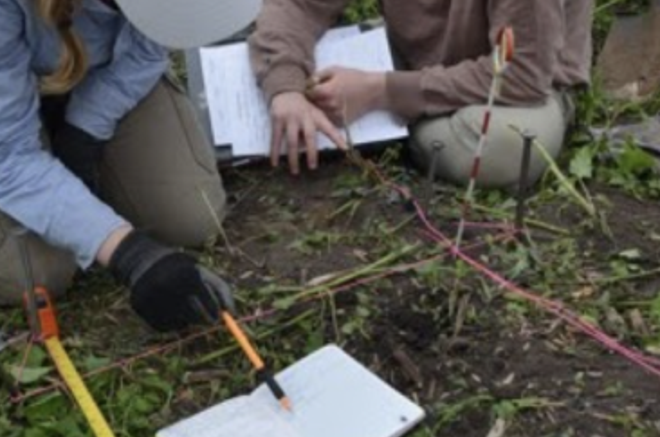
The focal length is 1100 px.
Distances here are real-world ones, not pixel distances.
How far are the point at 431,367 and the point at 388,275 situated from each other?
379mm

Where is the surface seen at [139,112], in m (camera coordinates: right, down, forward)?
(-0.53, -0.30, 3.07)

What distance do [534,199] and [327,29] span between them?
3.07 feet

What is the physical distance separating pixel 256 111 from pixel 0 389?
4.21 ft

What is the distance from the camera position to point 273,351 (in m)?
2.56

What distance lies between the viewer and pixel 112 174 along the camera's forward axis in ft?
10.00

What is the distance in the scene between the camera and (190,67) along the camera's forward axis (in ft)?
11.5

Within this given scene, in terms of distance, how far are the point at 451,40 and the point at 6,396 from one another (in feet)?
5.50

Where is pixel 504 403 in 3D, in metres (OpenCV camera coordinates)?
(0.37, 0.39, 2.33)

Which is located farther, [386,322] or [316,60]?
[316,60]

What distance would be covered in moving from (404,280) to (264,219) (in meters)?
0.54

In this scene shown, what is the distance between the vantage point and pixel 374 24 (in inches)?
141

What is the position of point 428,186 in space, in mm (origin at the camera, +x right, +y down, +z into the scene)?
(279, -89, 3150)

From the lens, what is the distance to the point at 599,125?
351cm

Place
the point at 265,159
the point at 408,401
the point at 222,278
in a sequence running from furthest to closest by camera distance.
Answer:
the point at 265,159
the point at 222,278
the point at 408,401

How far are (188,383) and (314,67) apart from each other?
1.29 meters

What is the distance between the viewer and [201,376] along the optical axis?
2474 millimetres

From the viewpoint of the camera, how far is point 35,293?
8.30 feet

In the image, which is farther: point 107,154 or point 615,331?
point 107,154

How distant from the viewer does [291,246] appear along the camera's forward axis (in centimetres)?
294

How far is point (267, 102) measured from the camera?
10.9 feet

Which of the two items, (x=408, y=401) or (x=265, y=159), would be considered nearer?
(x=408, y=401)

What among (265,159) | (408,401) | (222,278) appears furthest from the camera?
(265,159)
